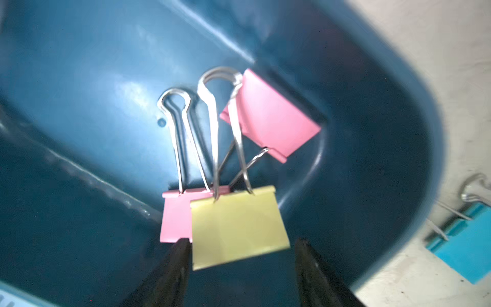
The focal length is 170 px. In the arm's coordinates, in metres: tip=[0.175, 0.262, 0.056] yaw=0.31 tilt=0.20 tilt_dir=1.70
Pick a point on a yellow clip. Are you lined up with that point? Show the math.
Yellow clip: pixel (224, 230)
Spot straight below the gripper: (243, 250)
Offset right in the picture ≈ -0.011 m
Offset up in the picture ≈ 0.008 m
Picture right, in the arm's axes = (cos(yaw), sin(yaw)) = (cos(0.31), sin(0.31)) = (0.952, 0.305)
Picture up, in the arm's axes = (-sin(yaw), cos(yaw)) = (-0.305, 0.952)
Move = offset right × picture right + offset up × picture up = -0.011 × (0.952, 0.305) + 0.008 × (-0.305, 0.952) = (-0.013, 0.004) m
Target = tip + move = (0.175, 0.262) + (-0.013, 0.004) = (0.162, 0.266) m
Length of the move = √((-0.013)² + 0.004²) = 0.014 m
Lined up (within 0.02 m)? 0.014 < 0.02, so yes
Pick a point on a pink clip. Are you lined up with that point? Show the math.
Pink clip: pixel (275, 124)
Spot straight below the gripper: (243, 250)
Offset right in the picture ≈ 0.021 m
Offset up in the picture ≈ 0.062 m
Picture right, in the arm's axes = (cos(yaw), sin(yaw)) = (cos(0.31), sin(0.31)) = (0.952, 0.305)
Picture up, in the arm's axes = (-sin(yaw), cos(yaw)) = (-0.305, 0.952)
Move = offset right × picture right + offset up × picture up = 0.021 × (0.952, 0.305) + 0.062 × (-0.305, 0.952) = (0.001, 0.065) m
Target = tip + move = (0.175, 0.262) + (0.001, 0.065) = (0.176, 0.327) m
Length of the move = √(0.001² + 0.065²) = 0.065 m
Lined up (within 0.02 m)? 0.065 ≥ 0.02, so no
